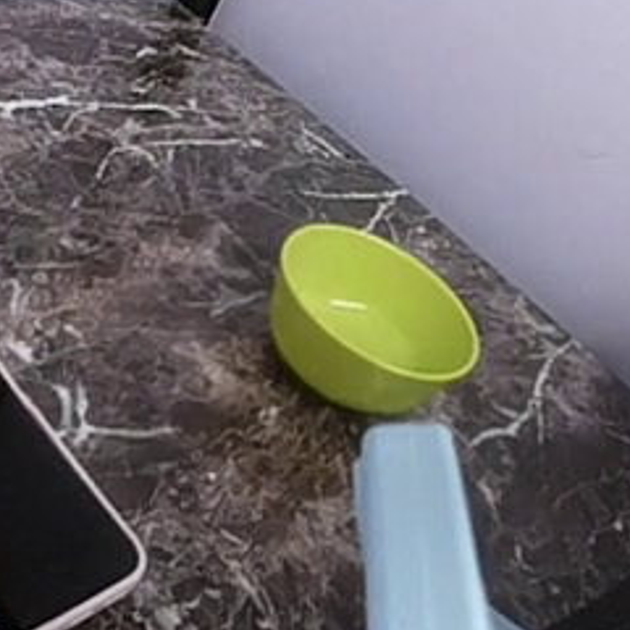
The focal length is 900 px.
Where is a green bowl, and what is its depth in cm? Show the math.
Location: (387, 329)
Edges: (275, 287), (473, 366)
Size in pixels = sqrt((473 - 275)**2 + (366 - 287)**2) = 213 px
Real size ~ 10.8 cm
Depth = focal length * real size / size in pixels = 900 * 10.8 / 213 = 45.6 cm
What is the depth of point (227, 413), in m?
0.406
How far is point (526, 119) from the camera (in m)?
0.711
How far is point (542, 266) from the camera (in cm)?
74.5
